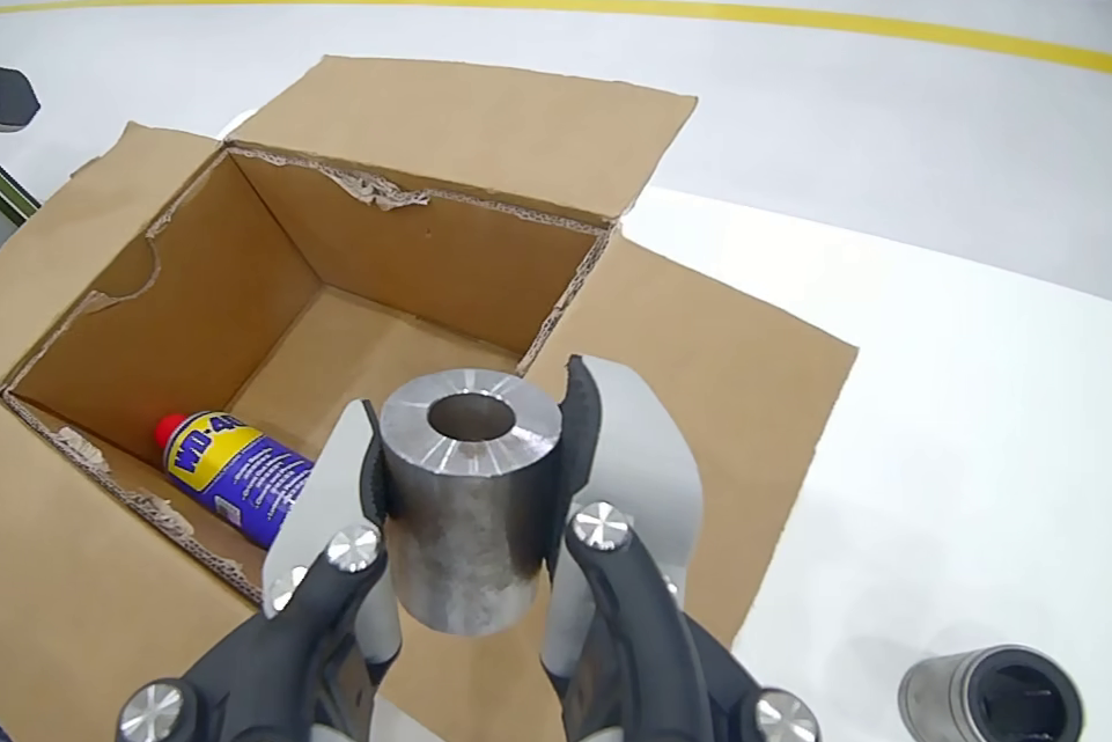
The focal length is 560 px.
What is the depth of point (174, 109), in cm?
207.1
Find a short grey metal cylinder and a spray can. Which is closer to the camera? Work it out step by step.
Short grey metal cylinder: pixel (485, 461), depth ≈ 10.3 cm
Spray can: pixel (227, 465), depth ≈ 37.1 cm
Depths: 10.3 < 37.1
Answer: short grey metal cylinder
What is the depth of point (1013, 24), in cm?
130.7
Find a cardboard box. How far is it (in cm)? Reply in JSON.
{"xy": [392, 223], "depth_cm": 36.8}
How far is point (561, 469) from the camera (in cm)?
10.8
